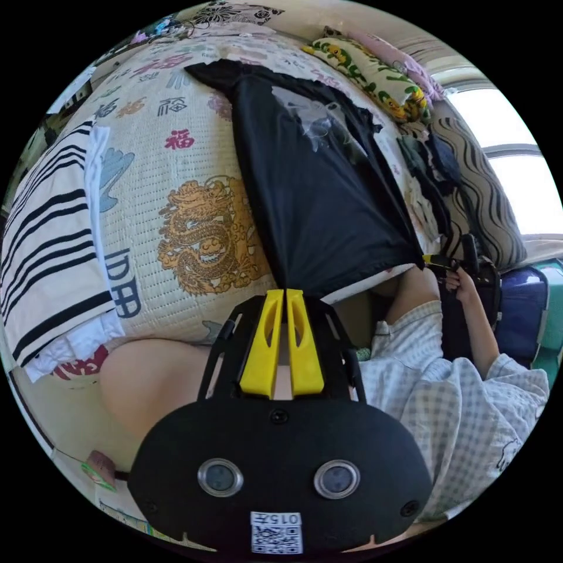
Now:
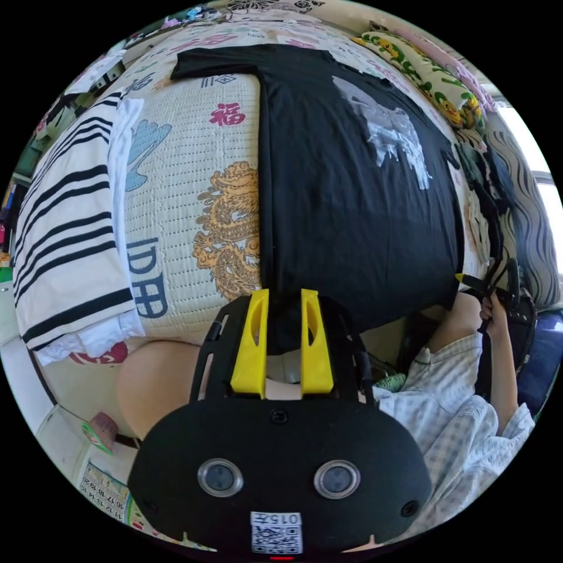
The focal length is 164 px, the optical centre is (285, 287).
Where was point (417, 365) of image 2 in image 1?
[378, 337]
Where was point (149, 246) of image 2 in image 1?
[123, 256]
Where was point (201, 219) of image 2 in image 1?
[163, 230]
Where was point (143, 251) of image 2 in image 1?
[118, 260]
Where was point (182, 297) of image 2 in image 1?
[152, 295]
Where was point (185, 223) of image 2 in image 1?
[150, 234]
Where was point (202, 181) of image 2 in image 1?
[161, 199]
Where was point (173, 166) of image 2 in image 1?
[137, 189]
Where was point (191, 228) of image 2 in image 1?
[155, 238]
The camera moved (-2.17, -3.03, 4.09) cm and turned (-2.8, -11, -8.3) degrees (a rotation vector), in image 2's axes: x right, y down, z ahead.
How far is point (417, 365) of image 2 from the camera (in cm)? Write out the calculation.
In image 1: (378, 337)
Lens distortion: too large to triangulate
Estimated depth ≈ 27.7 cm
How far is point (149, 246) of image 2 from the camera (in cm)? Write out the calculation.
In image 1: (123, 256)
Lens distortion: too large to triangulate
Estimated depth ≈ 13.4 cm
